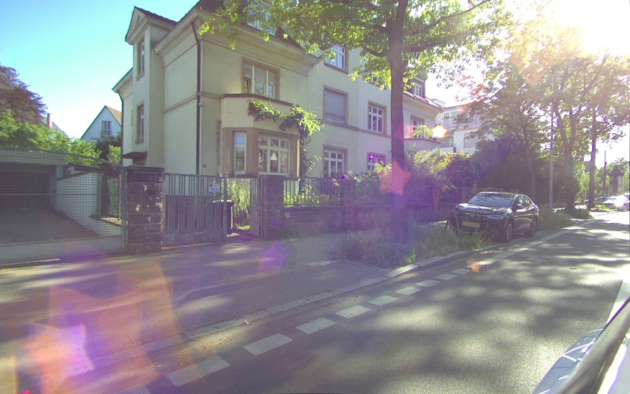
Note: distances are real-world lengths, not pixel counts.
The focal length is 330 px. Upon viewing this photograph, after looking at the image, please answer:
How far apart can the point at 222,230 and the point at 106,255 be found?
4.02m

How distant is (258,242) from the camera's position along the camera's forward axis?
27.8 ft

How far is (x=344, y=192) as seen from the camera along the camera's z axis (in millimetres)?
11519

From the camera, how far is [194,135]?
44.5 ft

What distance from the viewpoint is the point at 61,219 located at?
13.0m

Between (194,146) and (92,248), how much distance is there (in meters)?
7.59

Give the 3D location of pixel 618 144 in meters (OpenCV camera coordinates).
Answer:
(30.52, -4.62, 32.31)

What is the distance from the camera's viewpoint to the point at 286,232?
9623 mm

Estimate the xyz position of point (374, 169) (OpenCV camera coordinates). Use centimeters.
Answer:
(360, -129, 1844)

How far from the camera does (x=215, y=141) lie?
13.5 m

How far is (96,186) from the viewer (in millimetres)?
10617

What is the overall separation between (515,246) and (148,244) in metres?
10.0

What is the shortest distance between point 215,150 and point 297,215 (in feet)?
18.0

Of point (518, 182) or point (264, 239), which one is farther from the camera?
point (518, 182)

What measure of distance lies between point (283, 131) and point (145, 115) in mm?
7351

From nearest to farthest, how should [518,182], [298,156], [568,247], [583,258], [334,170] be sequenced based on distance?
[583,258] < [568,247] < [298,156] < [334,170] < [518,182]

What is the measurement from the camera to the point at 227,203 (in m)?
10.4

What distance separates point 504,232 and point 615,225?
34.7 ft

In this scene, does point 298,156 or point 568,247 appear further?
point 298,156

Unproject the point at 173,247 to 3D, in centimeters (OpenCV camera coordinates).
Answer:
(-324, 122, 768)

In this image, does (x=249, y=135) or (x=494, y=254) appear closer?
(x=494, y=254)

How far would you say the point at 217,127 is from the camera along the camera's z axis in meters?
13.5

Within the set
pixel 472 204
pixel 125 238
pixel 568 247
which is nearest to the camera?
pixel 125 238
